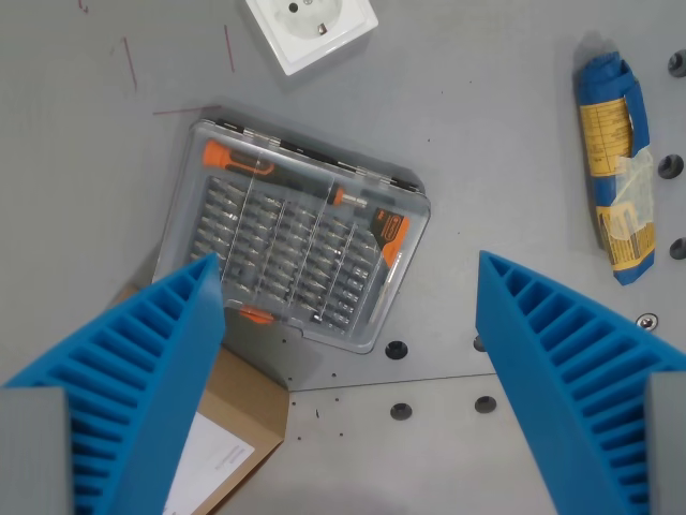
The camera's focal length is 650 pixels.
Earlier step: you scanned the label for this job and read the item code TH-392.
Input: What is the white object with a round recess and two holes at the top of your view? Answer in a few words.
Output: A power socket
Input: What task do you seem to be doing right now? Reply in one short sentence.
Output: I seem to be positioning my gripper to pick up the clear case of screwdriver bits.
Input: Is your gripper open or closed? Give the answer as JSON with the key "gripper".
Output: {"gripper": "open"}
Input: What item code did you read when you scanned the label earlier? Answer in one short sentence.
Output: The item code I read was TH-392.
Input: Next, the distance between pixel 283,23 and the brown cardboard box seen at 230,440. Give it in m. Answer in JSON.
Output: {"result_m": 0.288}
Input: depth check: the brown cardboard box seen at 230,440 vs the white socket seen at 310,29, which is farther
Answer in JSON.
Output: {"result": "brown cardboard box"}
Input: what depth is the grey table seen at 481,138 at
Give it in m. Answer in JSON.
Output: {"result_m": 0.447}
